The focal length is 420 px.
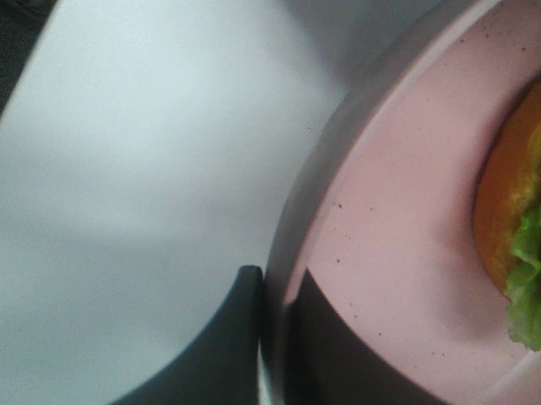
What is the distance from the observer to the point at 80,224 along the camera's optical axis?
0.626 feet

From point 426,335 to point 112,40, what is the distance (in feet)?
0.558

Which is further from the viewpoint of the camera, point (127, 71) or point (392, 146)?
point (127, 71)

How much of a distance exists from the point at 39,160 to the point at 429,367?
0.175m

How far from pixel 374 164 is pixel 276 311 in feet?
0.173

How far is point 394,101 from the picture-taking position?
8.2 cm

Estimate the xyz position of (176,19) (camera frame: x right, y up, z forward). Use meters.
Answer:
(-0.042, 0.074, 0.187)

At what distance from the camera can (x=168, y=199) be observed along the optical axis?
0.202 metres

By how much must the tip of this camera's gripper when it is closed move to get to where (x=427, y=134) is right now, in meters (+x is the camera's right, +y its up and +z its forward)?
(0.047, 0.047, 0.007)

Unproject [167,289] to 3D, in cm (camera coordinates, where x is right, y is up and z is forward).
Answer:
(-5.2, -5.2, 21.6)

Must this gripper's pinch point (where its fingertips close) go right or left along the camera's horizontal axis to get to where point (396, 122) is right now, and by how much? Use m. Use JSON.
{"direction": "right", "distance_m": 0.036}

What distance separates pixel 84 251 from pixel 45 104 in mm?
67

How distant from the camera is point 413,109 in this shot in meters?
0.121

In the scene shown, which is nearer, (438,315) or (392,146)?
(392,146)

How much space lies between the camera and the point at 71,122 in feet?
0.588

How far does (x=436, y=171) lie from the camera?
136 millimetres

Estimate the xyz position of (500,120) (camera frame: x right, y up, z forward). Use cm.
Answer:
(7.3, 2.2, 13.6)

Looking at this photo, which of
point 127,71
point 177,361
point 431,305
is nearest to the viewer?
point 177,361

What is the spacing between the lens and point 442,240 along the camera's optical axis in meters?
0.148

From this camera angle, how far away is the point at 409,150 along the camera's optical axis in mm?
127

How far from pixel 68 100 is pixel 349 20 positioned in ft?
0.475

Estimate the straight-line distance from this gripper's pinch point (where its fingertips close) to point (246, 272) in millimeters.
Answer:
15

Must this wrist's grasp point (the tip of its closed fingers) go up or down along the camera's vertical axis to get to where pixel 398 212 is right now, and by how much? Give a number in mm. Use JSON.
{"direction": "up", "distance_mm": 23}

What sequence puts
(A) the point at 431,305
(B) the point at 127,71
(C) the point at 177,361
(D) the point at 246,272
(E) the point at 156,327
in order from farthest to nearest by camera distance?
(E) the point at 156,327 → (B) the point at 127,71 → (A) the point at 431,305 → (D) the point at 246,272 → (C) the point at 177,361

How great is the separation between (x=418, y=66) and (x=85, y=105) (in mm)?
145

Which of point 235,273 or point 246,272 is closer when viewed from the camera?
point 246,272

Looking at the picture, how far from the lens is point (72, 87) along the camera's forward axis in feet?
0.577
